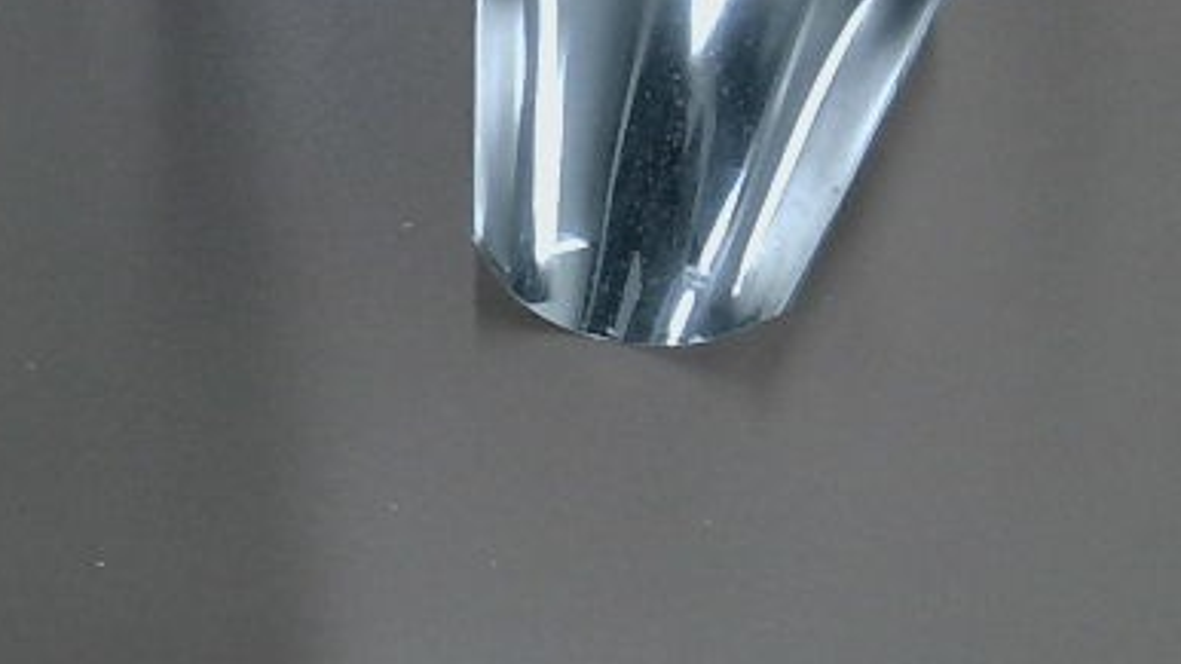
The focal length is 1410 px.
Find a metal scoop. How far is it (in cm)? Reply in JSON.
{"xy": [720, 29], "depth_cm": 29.1}
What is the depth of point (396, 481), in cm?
32.6
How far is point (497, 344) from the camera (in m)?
0.323
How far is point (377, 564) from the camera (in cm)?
32.8
